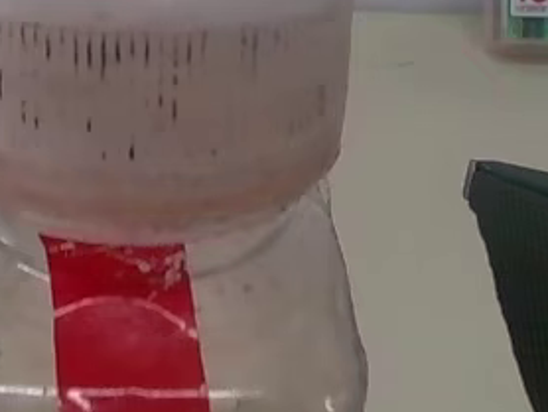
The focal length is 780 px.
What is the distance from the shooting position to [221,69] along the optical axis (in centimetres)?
6.1

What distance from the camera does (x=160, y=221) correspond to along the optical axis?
0.068m

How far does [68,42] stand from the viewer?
0.058 meters

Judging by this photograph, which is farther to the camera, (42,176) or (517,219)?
(517,219)

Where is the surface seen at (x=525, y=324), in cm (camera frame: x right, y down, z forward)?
(2.8, 1.3, 9.6)

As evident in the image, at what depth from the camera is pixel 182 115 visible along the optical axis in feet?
0.203

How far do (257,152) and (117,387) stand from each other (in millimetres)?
23

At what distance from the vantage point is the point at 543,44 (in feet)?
1.590

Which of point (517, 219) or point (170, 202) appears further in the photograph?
point (517, 219)

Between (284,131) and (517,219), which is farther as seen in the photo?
(517,219)

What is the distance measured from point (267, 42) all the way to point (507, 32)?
451mm

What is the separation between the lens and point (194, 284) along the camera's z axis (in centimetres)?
7.1

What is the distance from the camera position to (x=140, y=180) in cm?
6.5

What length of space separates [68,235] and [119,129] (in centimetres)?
1.3

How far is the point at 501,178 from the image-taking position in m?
0.099

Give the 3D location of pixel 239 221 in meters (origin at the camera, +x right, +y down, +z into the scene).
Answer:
(-0.003, 0.001, 0.073)

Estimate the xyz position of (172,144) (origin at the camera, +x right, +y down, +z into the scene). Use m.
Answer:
(-0.008, -0.005, 0.063)

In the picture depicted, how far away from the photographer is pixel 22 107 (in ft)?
0.202

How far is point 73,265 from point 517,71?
1.466ft
